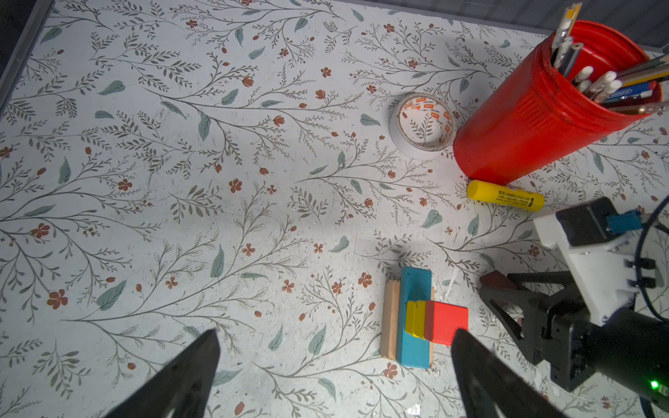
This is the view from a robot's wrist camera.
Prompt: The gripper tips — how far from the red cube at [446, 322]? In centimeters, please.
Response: About 13.9 cm straight-line.

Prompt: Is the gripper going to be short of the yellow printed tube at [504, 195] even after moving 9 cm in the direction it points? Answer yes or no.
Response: Yes.

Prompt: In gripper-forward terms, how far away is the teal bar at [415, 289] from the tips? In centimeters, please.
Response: 12.6 cm or so.

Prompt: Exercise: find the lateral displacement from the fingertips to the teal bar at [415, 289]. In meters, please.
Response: Roughly 0.088 m right for the teal bar at [415, 289].

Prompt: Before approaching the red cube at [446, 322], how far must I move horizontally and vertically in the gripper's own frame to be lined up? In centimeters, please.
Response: To center the red cube at [446, 322] on the tool axis, the gripper moves 9.3 cm right and 7.6 cm down.

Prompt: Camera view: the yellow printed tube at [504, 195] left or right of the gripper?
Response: The yellow printed tube at [504, 195]? right.

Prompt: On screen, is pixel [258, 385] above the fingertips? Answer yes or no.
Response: No.

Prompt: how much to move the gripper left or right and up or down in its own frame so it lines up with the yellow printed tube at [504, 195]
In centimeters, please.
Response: The alignment correction needed for the yellow printed tube at [504, 195] in the gripper's frame is 23.2 cm right and 3.9 cm down.

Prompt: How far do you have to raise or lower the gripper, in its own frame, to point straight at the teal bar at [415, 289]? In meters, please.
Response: The up/down move of the end effector in its own frame that lines it up with the teal bar at [415, 289] is 0.096 m down.

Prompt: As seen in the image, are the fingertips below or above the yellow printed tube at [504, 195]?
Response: In the image, the fingertips are below the yellow printed tube at [504, 195].

